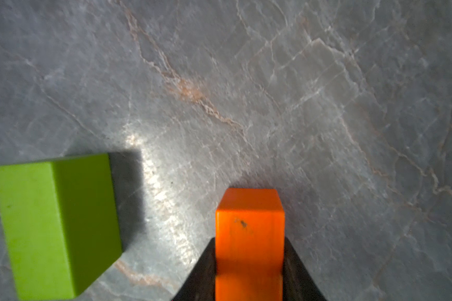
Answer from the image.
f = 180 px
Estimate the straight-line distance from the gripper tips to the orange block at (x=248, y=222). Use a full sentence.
The Euclidean distance from the gripper fingertips to the orange block at (x=248, y=222) is 3.0 cm.
